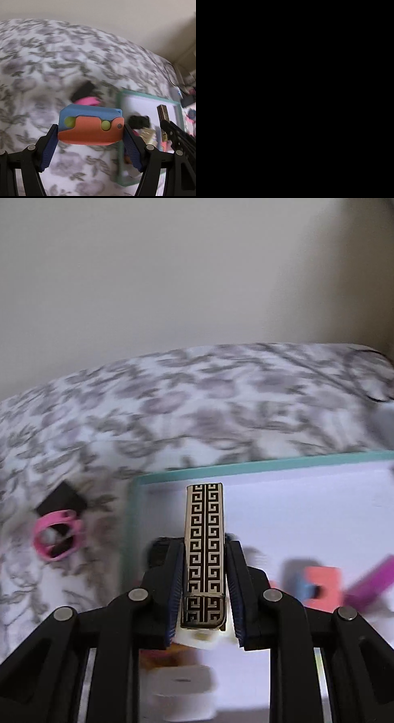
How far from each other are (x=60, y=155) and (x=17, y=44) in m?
0.352

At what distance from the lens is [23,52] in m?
0.250

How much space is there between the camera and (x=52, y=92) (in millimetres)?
238

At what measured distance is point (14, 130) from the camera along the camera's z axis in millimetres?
173

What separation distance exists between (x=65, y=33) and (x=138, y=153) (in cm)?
40.6

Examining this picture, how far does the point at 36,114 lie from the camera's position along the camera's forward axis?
0.674ft

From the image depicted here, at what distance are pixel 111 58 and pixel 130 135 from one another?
0.305 m

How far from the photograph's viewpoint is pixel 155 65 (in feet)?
1.449

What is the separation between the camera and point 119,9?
13.26 inches

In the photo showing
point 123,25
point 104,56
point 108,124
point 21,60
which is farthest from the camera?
point 123,25

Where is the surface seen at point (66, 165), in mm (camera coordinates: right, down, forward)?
(-63, 139, 185)

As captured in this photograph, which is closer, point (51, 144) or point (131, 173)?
point (51, 144)

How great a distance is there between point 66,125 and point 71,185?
0.172 meters

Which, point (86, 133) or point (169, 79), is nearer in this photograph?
point (86, 133)

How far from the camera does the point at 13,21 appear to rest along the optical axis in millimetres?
289

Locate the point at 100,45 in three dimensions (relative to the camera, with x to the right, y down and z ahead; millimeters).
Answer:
(11, -187, 359)

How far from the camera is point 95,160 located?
21.0 centimetres

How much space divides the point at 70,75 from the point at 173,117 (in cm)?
40.2

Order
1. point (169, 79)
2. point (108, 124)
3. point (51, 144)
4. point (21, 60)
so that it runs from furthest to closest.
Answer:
point (169, 79) → point (21, 60) → point (108, 124) → point (51, 144)

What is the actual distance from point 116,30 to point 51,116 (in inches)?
17.63

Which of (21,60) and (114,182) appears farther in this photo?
(21,60)

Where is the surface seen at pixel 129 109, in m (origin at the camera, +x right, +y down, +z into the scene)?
(0.085, 0.031, 0.287)

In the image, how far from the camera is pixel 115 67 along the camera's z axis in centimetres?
33.3
